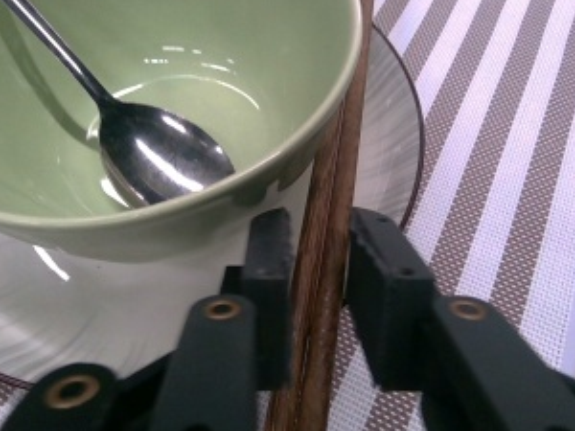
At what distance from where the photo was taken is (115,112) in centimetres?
13.3

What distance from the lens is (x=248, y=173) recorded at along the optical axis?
82 millimetres

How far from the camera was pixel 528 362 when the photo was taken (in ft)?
0.190

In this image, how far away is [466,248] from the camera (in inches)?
6.01

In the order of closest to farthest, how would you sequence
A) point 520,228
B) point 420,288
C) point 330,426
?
1. point 420,288
2. point 330,426
3. point 520,228

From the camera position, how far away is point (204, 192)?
0.080m

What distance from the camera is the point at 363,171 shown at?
15.4 cm

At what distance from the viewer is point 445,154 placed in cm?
17.3

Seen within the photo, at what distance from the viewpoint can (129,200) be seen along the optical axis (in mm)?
129

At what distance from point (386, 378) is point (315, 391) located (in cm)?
1.7

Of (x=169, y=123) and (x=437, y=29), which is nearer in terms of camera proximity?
(x=169, y=123)

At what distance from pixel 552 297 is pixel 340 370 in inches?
3.09

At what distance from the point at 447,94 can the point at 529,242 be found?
75 mm

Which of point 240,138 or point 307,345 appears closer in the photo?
point 307,345

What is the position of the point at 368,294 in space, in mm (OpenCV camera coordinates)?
(16, 15, 82)

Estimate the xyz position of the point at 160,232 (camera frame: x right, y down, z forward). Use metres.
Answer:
(-0.027, 0.004, 0.088)

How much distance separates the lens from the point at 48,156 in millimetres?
145

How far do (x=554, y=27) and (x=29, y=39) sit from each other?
236 millimetres

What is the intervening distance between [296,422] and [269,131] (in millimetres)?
104

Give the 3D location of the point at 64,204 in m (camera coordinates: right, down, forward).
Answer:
(-0.075, -0.004, 0.138)

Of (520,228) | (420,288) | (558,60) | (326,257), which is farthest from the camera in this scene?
(558,60)

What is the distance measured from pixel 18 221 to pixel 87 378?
0.037 m

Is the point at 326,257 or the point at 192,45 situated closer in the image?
the point at 326,257
